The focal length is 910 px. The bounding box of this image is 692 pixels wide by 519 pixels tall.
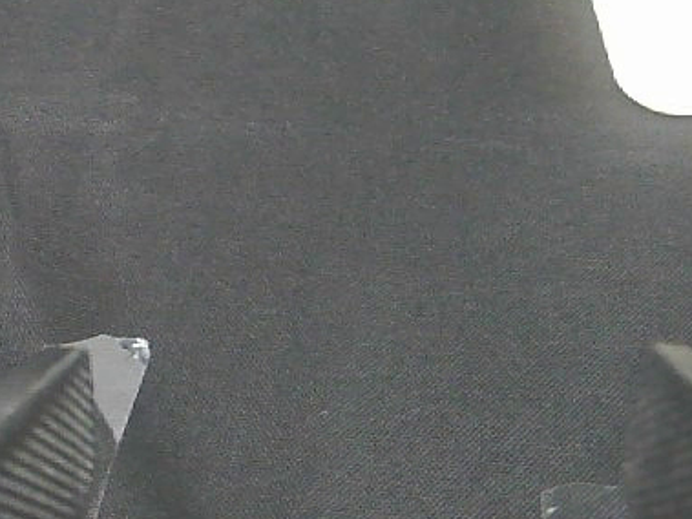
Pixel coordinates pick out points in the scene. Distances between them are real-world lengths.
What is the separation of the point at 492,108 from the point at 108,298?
21.8 centimetres

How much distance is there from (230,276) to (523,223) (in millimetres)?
141

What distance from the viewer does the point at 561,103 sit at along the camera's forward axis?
481mm

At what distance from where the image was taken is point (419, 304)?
413 millimetres

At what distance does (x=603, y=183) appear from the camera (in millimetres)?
449

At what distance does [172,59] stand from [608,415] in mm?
297

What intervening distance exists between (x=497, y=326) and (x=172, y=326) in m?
0.143

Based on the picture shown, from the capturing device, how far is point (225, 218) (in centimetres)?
44.2

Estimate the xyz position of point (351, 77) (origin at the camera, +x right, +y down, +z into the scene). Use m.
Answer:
(0.003, -0.100, 0.496)

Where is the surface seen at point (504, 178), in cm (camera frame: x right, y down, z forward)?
(7.9, -4.1, 45.3)

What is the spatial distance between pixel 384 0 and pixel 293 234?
0.178 meters

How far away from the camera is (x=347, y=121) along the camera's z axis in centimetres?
47.7

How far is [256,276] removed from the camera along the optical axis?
423 mm

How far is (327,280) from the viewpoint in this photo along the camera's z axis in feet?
1.380

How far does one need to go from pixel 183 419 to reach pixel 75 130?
17.8 centimetres

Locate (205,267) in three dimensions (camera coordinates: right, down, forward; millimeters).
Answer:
(-65, 4, 427)

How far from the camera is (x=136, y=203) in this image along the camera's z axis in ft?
1.471

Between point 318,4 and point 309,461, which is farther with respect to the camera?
point 318,4

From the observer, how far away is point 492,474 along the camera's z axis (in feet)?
1.208
